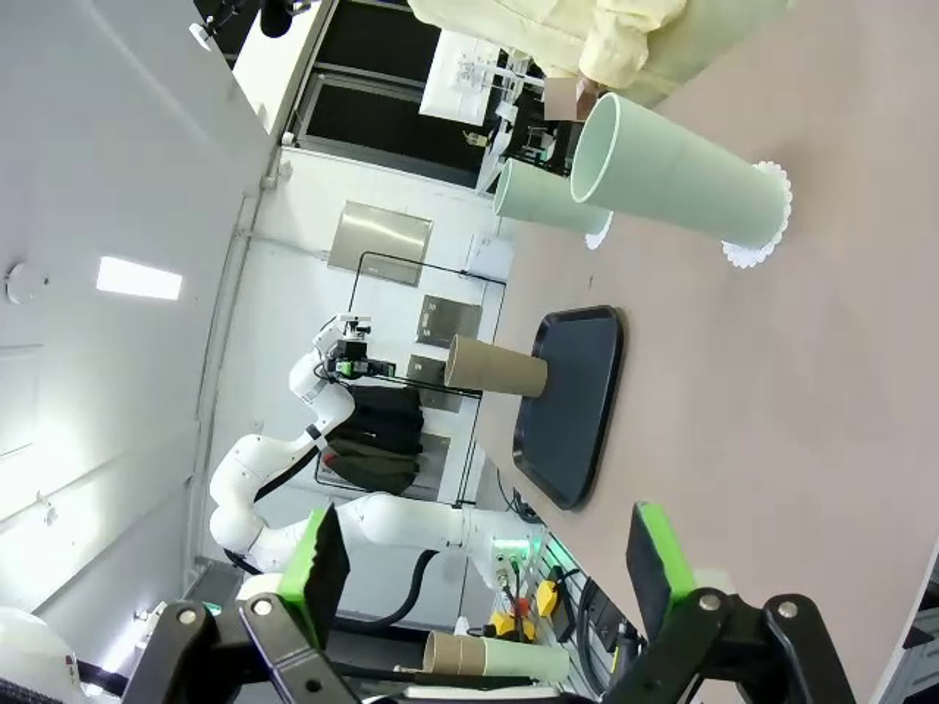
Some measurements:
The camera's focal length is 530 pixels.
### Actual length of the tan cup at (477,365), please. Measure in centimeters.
16.5 centimeters, roughly.

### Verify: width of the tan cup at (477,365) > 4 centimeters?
yes

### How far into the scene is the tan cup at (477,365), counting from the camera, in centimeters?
Approximately 83.0 centimeters.

